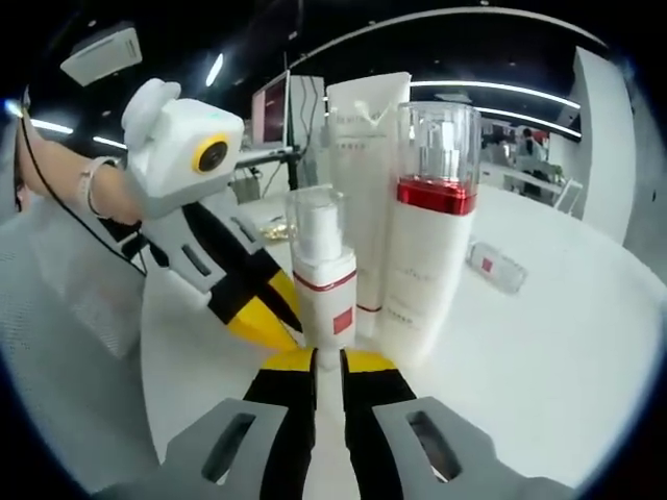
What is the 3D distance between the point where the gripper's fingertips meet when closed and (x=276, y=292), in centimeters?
6.2

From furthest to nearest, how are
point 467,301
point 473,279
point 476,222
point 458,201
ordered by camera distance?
point 476,222, point 473,279, point 467,301, point 458,201

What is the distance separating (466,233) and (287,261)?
0.767 ft

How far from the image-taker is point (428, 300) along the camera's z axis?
0.11m

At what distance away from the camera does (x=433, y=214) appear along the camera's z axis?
88 mm

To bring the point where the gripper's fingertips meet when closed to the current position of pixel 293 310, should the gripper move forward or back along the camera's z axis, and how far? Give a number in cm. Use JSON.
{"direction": "forward", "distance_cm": 2.7}

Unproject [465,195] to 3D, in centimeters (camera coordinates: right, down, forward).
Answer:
(5.8, -2.4, 7.9)

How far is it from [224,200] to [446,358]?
0.22m

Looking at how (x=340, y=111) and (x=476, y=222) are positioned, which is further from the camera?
(x=476, y=222)

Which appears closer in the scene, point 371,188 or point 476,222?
point 371,188

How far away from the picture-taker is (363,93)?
10.2cm

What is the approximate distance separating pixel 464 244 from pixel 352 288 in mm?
63

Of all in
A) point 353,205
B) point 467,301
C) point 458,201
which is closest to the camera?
point 458,201

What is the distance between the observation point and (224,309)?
0.12 meters

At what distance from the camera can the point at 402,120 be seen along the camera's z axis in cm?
9.3

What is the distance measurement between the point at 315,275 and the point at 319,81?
200.32 inches

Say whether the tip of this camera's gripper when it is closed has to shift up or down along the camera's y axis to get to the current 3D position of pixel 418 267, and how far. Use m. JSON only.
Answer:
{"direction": "up", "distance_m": 0.047}

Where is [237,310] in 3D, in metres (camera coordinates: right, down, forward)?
(-0.055, 0.035, 0.119)

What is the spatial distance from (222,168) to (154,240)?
0.07 metres

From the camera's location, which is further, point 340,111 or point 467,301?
point 467,301

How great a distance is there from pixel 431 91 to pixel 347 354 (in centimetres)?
552.9

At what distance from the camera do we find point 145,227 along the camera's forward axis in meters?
0.10

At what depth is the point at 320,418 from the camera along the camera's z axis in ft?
0.36

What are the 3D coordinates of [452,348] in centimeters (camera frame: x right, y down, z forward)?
(10.1, 8.0, 14.9)

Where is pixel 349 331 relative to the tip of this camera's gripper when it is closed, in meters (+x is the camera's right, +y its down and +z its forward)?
(0.001, -0.005, 0.004)

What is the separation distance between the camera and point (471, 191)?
0.08m

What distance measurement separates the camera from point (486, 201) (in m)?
0.54
